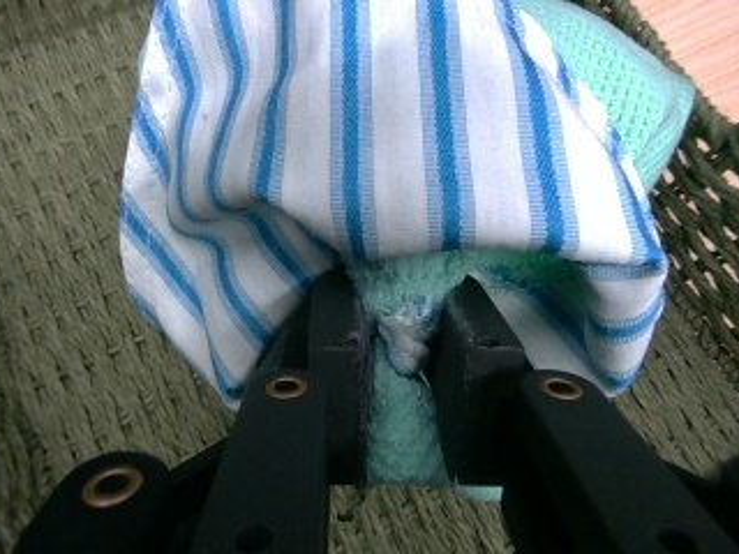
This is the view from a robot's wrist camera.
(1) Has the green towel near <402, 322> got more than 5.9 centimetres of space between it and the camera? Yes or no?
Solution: yes
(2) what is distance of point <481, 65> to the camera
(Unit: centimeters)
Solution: 8 centimetres
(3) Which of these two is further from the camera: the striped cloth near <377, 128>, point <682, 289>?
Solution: point <682, 289>
